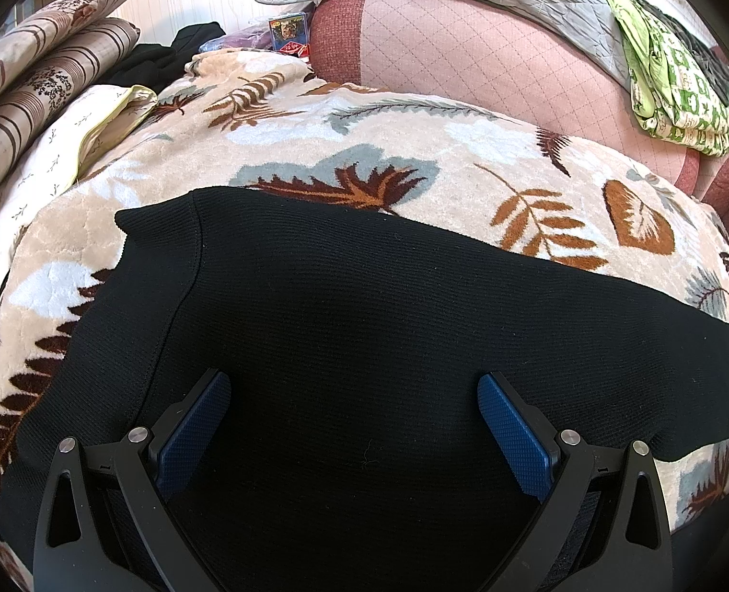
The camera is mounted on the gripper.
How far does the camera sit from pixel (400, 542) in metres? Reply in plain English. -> I'd estimate 0.073 meters.
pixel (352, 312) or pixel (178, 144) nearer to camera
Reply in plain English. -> Pixel (352, 312), by the look of it.
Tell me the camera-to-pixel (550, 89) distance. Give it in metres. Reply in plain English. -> Depth: 0.296 meters.
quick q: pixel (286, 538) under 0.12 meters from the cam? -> yes
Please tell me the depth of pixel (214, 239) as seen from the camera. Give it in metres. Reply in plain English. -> 0.125 meters or so.
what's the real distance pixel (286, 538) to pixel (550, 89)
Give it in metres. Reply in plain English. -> Roughly 0.546 meters.
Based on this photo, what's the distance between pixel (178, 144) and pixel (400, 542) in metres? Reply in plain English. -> Roughly 0.308 meters.
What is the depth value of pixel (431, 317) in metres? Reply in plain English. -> The camera is 0.115 meters from pixel (431, 317).
